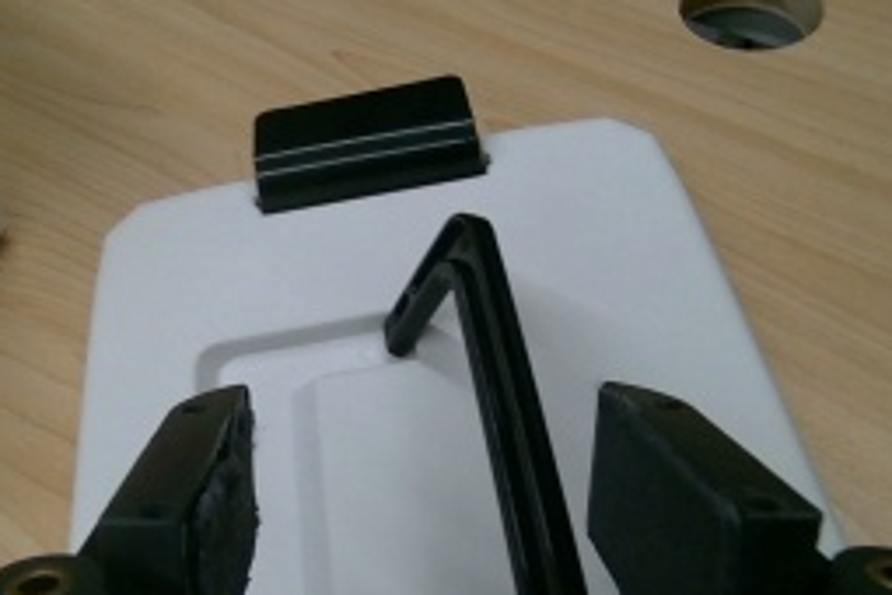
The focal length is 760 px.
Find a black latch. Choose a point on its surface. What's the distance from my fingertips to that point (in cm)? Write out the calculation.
Where the fingertips would meet: pixel (422, 446), depth ~ 11.2 cm
Black latch: pixel (369, 138), depth ~ 22.1 cm
Forward = object depth - fingertip depth = 22.1 - 11.2 = 10.9 cm
Right of the fingertips ~ -0.7 cm
Down from the fingertips ~ -8.2 cm
Distance = sqrt(forward**2 + right**2 + down**2) = sqrt(10.9**2 + (-0.7)**2 + (-8.2)**2) = 13.7 cm
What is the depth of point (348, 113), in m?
0.228
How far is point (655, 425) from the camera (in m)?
0.089
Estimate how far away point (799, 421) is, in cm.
20.2
